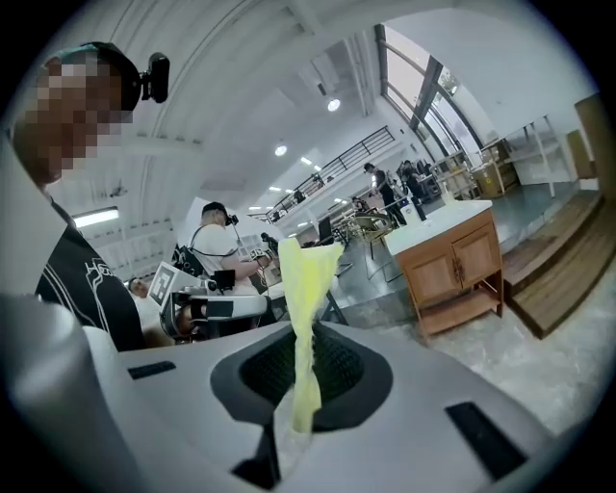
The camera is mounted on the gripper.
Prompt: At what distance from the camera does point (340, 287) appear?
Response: 190.5 cm

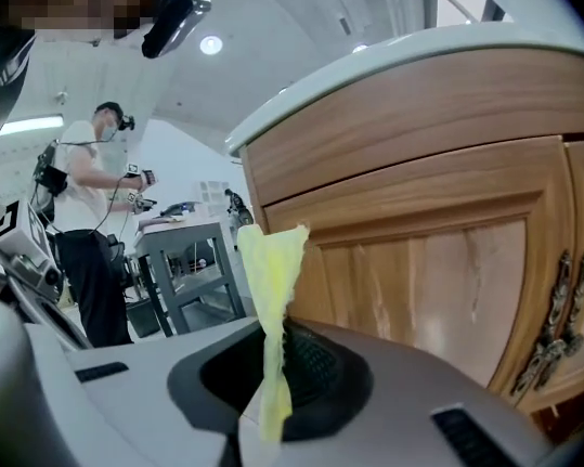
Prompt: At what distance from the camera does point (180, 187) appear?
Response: 317.5 cm

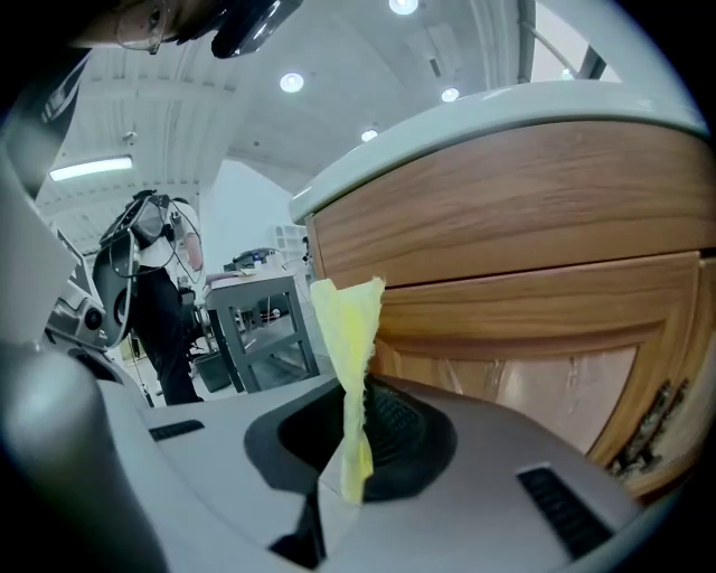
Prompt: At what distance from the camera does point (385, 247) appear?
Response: 10.4 cm

